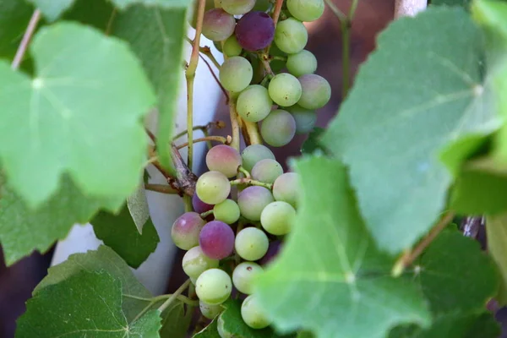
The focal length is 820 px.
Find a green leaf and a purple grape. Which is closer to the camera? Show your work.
Green leaf: pixel (411, 122), depth: about 23.7 cm
Purple grape: pixel (255, 30), depth: about 32.4 cm
Depths: 23.7 < 32.4
Closer to the camera: green leaf
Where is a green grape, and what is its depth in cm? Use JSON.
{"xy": [214, 286], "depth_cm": 30.1}
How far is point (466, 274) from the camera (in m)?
0.267
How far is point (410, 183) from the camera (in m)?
0.227
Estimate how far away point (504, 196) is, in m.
0.234
